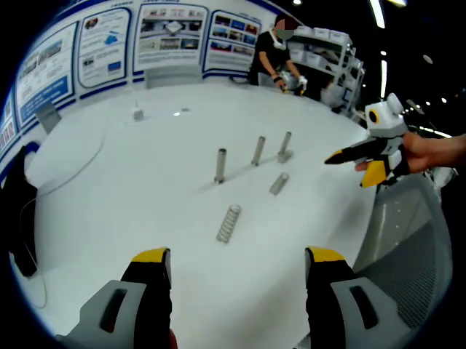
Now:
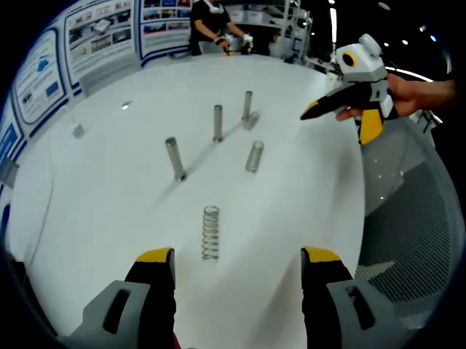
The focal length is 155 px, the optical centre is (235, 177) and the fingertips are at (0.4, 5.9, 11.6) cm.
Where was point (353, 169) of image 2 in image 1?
[359, 217]
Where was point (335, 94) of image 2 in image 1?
[358, 146]
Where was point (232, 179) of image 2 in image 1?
[257, 195]
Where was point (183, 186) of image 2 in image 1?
[219, 188]
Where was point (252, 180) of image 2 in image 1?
[271, 200]
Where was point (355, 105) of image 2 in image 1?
[374, 158]
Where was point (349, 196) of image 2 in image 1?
[348, 238]
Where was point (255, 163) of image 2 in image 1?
[277, 189]
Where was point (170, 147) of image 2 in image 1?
[221, 155]
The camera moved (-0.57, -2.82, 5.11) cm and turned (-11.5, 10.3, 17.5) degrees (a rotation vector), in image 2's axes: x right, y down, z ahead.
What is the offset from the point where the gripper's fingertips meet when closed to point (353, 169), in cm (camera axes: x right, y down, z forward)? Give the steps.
Match in image 1: (359, 217)
Lens distortion: too large to triangulate
Depth by eye ≈ 22.0 cm
Right of the camera ≈ 21.3 cm
Down from the camera ≈ -1.5 cm
Offset = (right, down, depth) − fingertips = (21.3, -1.5, 22.0) − (0.4, 5.9, 11.6) = (20.9, -7.4, 10.4) cm
Between the fingers? no
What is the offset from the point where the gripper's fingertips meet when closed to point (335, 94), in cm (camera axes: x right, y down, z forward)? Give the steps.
Match in image 1: (358, 146)
Lens distortion: too large to triangulate
Depth by eye ≈ 17.8 cm
Right of the camera ≈ 15.5 cm
Down from the camera ≈ -12.9 cm
Offset = (right, down, depth) − fingertips = (15.5, -12.9, 17.8) − (0.4, 5.9, 11.6) = (15.1, -18.8, 6.2) cm
Between the fingers? no
